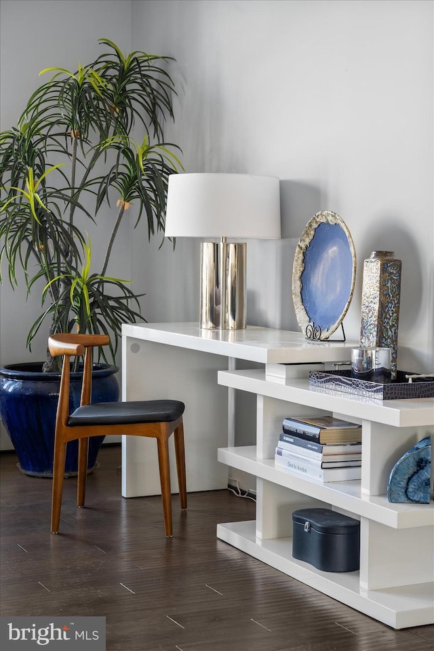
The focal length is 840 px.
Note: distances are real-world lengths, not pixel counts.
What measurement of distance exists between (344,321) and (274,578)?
0.98 m

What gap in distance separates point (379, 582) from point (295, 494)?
613mm

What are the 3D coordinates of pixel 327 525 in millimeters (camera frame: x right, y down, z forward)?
(337, 611, 2572)

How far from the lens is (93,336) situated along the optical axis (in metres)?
3.53

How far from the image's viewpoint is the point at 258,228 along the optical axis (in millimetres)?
3293

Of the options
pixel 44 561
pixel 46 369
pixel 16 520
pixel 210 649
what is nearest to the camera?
pixel 210 649

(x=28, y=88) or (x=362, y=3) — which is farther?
(x=28, y=88)

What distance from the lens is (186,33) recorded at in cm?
435

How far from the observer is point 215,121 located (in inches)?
160

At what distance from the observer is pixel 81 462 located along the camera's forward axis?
3.47 metres

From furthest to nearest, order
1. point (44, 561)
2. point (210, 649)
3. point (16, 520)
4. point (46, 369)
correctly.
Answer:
point (46, 369) > point (16, 520) > point (44, 561) > point (210, 649)

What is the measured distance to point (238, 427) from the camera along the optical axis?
383 cm

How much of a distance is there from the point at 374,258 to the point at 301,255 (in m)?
0.53

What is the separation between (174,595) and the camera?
2.48m

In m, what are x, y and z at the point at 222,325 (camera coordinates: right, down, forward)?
(0.02, 0.00, 3.39)

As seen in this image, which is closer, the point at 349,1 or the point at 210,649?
the point at 210,649

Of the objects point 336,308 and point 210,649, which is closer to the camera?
point 210,649

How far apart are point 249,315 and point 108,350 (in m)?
1.41

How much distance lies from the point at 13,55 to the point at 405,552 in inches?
137

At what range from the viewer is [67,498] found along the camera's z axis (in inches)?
143

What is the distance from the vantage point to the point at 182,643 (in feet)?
7.01

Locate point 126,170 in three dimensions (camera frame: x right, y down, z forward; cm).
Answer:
(-53, -90, 491)

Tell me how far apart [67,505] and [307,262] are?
1.42 m
